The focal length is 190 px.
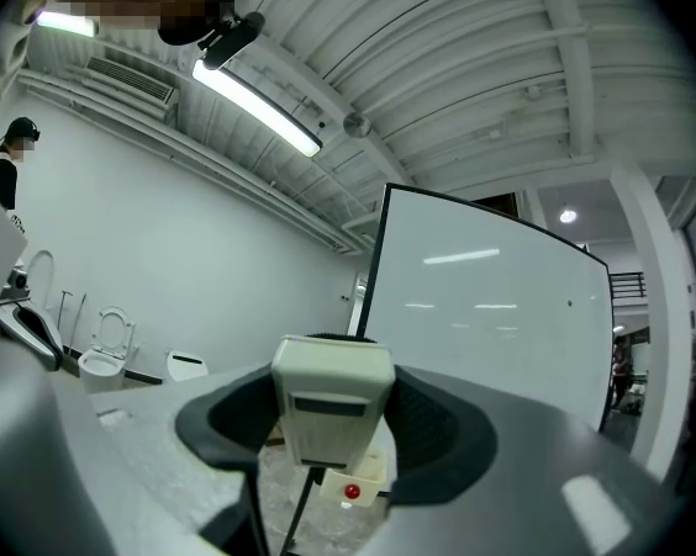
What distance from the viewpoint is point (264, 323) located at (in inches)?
91.66

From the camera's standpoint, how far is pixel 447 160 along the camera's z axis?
150.6 cm

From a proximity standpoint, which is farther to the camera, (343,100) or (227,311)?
(227,311)

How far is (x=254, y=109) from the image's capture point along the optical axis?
96.9cm

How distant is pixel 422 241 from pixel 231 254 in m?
2.244

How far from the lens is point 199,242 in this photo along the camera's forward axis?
5.737 ft

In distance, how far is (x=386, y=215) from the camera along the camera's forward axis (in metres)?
0.535

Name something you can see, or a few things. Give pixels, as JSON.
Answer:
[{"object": "eraser", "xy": [333, 402]}]

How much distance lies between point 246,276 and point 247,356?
3.469 feet

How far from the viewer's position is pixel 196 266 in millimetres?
1732

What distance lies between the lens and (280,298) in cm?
251.2

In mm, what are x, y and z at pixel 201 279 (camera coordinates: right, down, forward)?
(-1665, 23, 1772)

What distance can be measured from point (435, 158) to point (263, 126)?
1.728m

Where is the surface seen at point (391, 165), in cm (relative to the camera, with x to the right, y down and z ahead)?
(41.4, -102.3, 153.7)

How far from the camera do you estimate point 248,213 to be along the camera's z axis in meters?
2.185

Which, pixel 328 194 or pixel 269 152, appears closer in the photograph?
pixel 269 152

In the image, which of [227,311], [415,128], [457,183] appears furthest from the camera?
[227,311]

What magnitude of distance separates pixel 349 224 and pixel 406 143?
1226 millimetres
